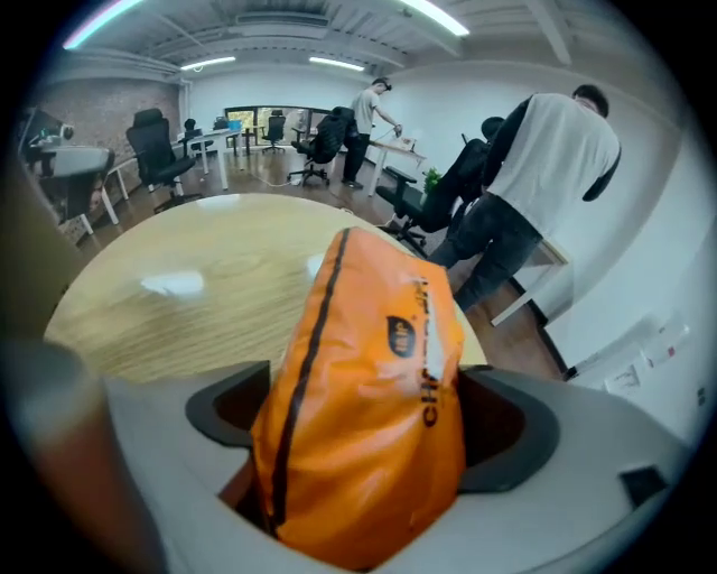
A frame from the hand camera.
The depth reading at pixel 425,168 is 2.59 meters.
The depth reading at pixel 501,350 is 1.03 meters.
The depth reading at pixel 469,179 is 0.80 meters.
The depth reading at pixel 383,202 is 2.25 meters.
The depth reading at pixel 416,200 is 1.18 meters.
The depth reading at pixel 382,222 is 1.82 meters.
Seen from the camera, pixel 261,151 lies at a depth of 3.40 meters.
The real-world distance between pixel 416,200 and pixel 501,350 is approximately 1.34 meters.
